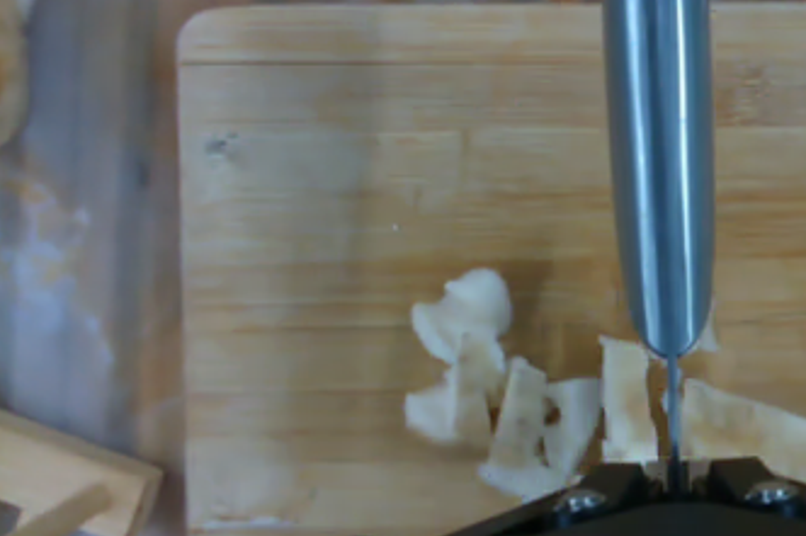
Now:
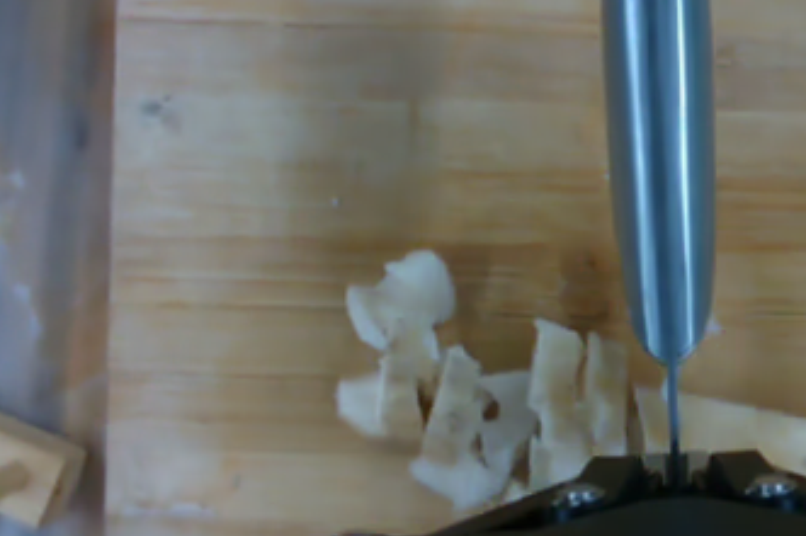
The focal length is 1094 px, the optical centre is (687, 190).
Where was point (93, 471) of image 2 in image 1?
[172, 488]
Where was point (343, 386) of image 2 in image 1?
[411, 399]
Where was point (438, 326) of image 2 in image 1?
[500, 339]
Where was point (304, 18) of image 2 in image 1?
[358, 55]
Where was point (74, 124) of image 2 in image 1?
[137, 162]
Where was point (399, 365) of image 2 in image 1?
[468, 376]
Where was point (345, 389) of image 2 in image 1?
[413, 401]
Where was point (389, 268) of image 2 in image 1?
[449, 286]
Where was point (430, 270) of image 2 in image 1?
[490, 287]
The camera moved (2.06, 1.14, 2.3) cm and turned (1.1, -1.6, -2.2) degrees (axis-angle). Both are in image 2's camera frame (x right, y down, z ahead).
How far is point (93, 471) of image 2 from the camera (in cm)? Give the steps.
Same point in image 1: (172, 488)
Lens distortion: small
With the camera's turn undone = (172, 488) rotated by (-1.1, 1.6, 2.2) degrees = (195, 487)
Disparity in x = 195 - 93 = 102 px
Pixels from centre = 195 - 687 = -492 px
Depth = (focal length * move right - pixels from centre * move ahead) / disparity = (1094 * 2.06 - (-492) * 2.3) / 102 = (2253.64 - (-1131.6)) / 102 = 3385.24 / 102 = 33.2 cm
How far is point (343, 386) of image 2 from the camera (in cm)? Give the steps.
Same point in image 1: (411, 399)
Lens distortion: small
With the camera's turn undone = (411, 399) rotated by (-1.1, 1.6, 2.2) degrees = (434, 409)
Disparity in x = 434 - 343 = 91 px
Pixels from centre = 434 - 687 = -253 px
Depth = (focal length * move right - pixels from centre * move ahead) / disparity = (1094 * 2.06 - (-253) * 2.3) / 91 = (2253.64 - (-581.9)) / 91 = 2835.54 / 91 = 31.2 cm
